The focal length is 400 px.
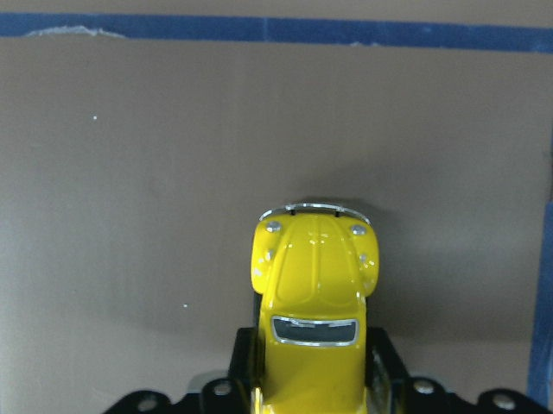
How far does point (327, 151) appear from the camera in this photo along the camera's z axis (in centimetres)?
16.5

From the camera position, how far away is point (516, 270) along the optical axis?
167mm

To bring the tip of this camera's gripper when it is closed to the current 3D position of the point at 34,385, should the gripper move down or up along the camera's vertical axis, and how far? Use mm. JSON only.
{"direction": "down", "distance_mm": 22}

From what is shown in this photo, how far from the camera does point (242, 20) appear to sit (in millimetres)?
162

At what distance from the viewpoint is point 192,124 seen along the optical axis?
0.166m

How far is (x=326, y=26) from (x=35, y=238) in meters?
0.151

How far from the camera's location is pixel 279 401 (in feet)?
0.436

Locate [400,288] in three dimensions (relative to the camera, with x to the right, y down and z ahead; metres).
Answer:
(0.051, 0.034, 0.169)

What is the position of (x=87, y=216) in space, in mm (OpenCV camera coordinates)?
(-81, 3, 171)

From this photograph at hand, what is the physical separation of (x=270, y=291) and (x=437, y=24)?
0.407ft

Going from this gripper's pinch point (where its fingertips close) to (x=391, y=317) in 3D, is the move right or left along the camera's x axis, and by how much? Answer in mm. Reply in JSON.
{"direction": "right", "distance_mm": 36}

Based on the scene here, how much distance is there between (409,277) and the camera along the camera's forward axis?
169 mm

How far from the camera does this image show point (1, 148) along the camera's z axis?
0.555 ft

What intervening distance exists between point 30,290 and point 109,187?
0.190 ft

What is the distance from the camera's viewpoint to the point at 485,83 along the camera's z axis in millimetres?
161

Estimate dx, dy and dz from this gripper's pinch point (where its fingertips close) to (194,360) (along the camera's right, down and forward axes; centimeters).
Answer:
(-4.9, 0.9, 1.4)

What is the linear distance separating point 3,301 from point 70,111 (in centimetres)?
8.9

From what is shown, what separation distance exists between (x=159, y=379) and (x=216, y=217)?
76mm

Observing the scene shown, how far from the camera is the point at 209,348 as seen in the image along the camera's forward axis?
6.85 inches

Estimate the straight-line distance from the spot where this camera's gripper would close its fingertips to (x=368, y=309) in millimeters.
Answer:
31

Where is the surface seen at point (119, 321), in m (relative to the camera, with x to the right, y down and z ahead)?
(-0.069, 0.049, 0.174)

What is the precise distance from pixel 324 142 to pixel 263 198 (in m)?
0.034
